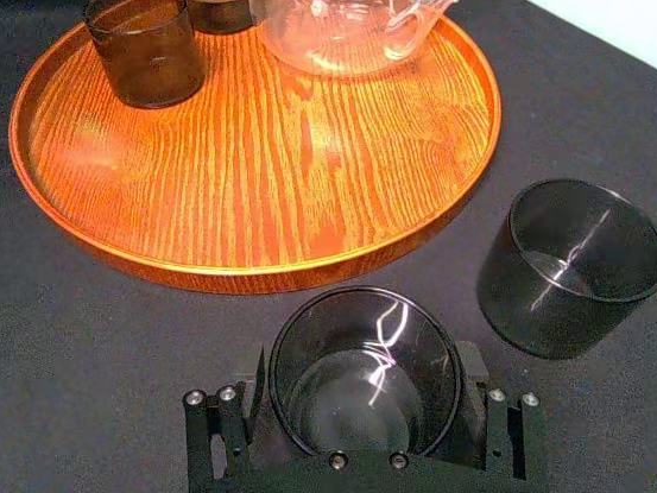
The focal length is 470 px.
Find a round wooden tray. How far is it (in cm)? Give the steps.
Pixel: (258, 172)
Opposite edges: (13, 161), (493, 153)
Size in pixels = √((493 − 13)² + (161 − 153)²) = 480 px
Real size ≈ 28.4 cm
Distance = focal length × real size / size in pixels = 470 × 28.4 / 480 = 27.8 cm
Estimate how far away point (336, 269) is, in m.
0.234
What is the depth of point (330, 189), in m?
0.283
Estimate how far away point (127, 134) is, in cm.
31.0
